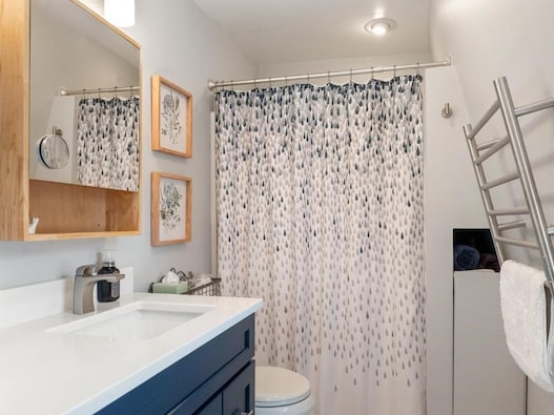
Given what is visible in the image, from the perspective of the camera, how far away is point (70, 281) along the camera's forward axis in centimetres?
149

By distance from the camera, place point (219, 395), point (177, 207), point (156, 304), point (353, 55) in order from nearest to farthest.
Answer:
point (219, 395) → point (156, 304) → point (177, 207) → point (353, 55)

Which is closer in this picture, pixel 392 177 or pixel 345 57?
pixel 392 177

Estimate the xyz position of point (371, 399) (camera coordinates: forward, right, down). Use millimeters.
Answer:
(2290, 494, 1003)

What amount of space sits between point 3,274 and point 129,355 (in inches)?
21.3

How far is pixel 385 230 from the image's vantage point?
2253mm

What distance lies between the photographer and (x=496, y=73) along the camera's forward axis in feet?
4.11

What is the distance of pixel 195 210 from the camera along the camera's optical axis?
2.40 m

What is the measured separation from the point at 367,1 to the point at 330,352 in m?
1.91

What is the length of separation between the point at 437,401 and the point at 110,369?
1.72 meters

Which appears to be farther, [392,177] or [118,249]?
[392,177]

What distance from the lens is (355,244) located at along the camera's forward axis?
230cm

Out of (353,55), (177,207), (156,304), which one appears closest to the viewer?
(156,304)

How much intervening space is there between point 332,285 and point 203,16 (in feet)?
5.51

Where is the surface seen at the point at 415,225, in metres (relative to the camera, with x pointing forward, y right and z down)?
(2.19, 0.69, 0.09)

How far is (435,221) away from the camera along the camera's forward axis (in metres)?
2.06

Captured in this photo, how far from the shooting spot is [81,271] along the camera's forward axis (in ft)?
4.72

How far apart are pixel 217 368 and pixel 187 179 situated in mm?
1170

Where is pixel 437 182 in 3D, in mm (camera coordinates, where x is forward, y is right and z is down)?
(2064, 755, -118)

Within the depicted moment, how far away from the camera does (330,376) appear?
234 centimetres

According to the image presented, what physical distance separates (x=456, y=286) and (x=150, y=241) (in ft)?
4.67

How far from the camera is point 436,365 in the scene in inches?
81.9

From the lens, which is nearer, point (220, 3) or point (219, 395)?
point (219, 395)
